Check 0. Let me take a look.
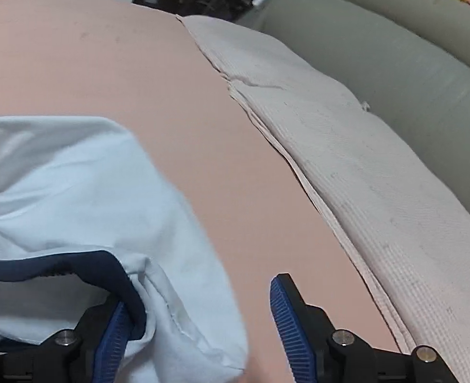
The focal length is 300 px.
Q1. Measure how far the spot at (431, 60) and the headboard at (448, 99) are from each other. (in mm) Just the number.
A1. 136

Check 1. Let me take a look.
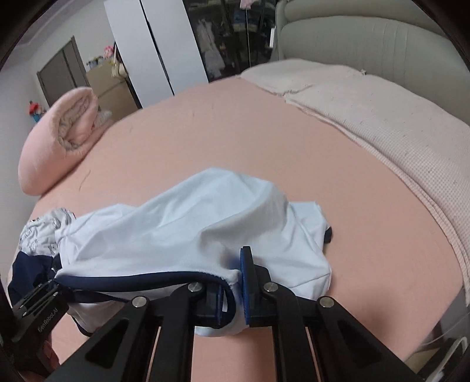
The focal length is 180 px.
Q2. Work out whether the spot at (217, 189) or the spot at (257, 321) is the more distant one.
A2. spot at (217, 189)

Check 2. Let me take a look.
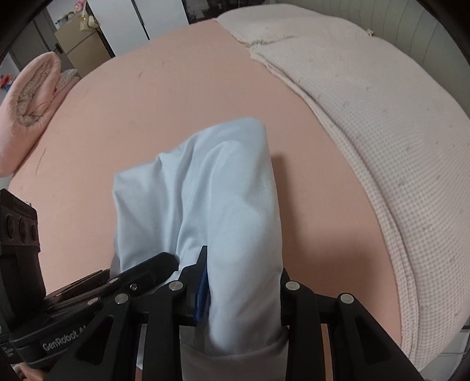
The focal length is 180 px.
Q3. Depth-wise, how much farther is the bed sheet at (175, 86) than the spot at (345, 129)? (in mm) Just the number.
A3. 170

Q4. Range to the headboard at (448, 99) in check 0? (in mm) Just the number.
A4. 528

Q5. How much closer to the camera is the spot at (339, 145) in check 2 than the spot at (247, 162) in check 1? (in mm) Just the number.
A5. 92

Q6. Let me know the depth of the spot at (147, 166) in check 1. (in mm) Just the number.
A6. 392

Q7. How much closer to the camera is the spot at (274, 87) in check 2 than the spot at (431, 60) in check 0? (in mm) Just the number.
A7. 258

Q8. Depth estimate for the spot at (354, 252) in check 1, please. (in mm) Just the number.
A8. 165

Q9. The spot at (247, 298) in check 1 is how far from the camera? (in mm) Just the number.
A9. 72

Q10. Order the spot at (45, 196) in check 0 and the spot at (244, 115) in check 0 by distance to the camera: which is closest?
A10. spot at (45, 196) in check 0

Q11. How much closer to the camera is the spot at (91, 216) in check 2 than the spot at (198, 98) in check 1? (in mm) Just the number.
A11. 465

